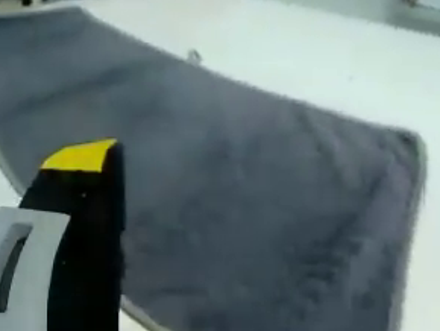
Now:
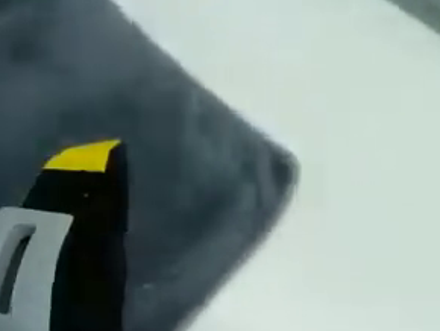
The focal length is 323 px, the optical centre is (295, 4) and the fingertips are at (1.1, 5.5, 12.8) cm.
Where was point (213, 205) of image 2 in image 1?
[376, 174]
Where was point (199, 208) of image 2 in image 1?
[369, 182]
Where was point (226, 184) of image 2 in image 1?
[376, 159]
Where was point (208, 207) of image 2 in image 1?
[373, 176]
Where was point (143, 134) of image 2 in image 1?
[291, 153]
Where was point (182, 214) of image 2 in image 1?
[358, 187]
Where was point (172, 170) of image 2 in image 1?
[328, 167]
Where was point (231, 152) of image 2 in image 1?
[366, 140]
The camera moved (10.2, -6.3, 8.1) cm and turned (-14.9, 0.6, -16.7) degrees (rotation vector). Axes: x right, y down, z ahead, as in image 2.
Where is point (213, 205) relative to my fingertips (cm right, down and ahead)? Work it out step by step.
Match in image 1: (376, 174)
Lens distortion: too large to triangulate
Estimated depth ≈ 22.3 cm
Right of the camera ≈ -6.8 cm
Down from the camera ≈ 16.7 cm
From the fingertips = (right, down, depth) - fingertips = (-6.8, 16.7, 22.3) - (1.1, 5.5, 12.8) = (-7.9, 11.2, 9.5) cm
Is that point where the fingertips would close? no
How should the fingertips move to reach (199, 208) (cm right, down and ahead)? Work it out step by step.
Match in image 1: (369, 182)
Lens distortion: too large to triangulate
Estimated depth ≈ 21.4 cm
Right of the camera ≈ -7.8 cm
Down from the camera ≈ 16.5 cm
From the fingertips = (right, down, depth) - fingertips = (-7.8, 16.5, 21.4) - (1.1, 5.5, 12.8) = (-8.9, 11.0, 8.6) cm
Is that point where the fingertips would close? no
